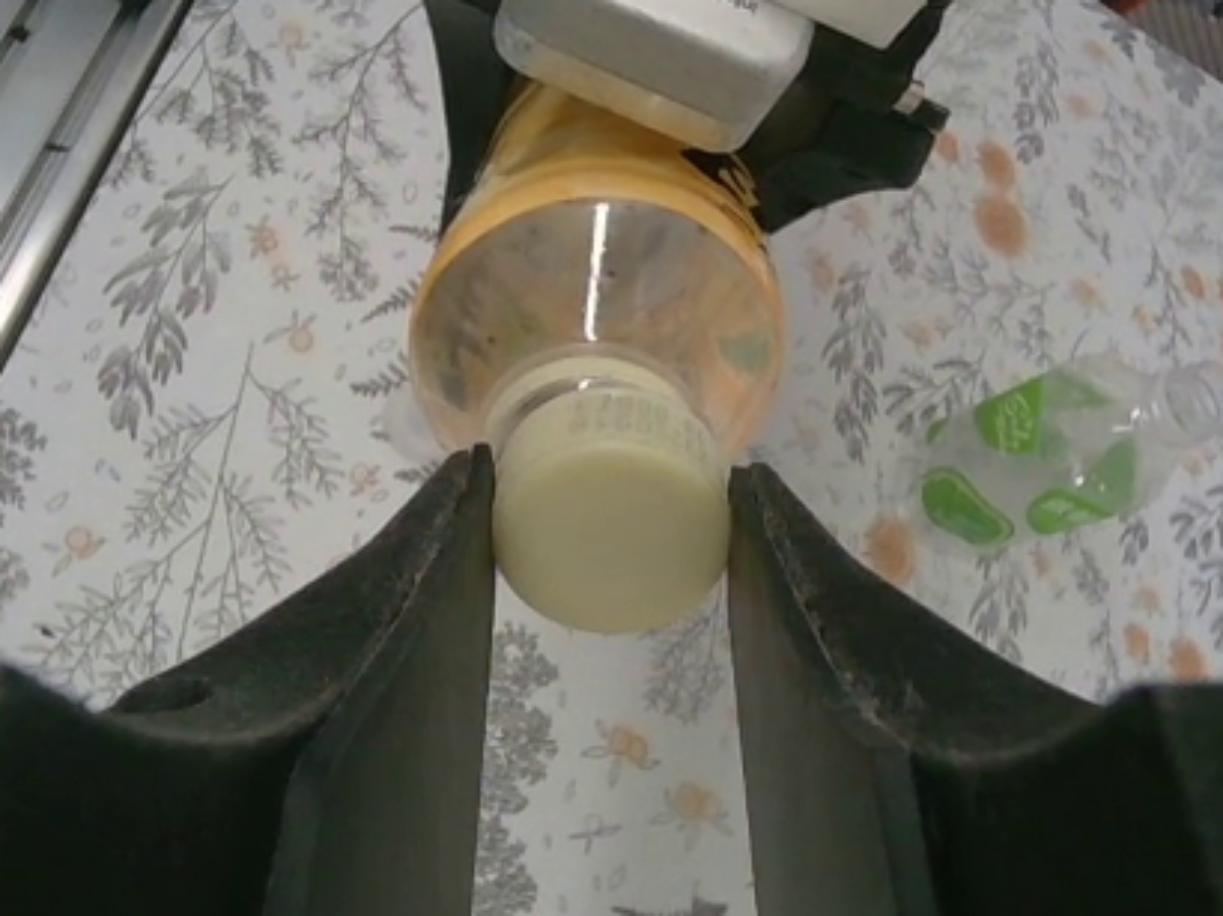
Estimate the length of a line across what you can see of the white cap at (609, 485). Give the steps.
Physical size ~ 3.6 cm
Endpoints: (607, 358), (613, 630)
Size in the image = sqrt((613 - 607)**2 + (630 - 358)**2) = 272 px
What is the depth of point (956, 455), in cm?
52.2
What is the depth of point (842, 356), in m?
0.577
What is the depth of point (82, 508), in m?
0.392
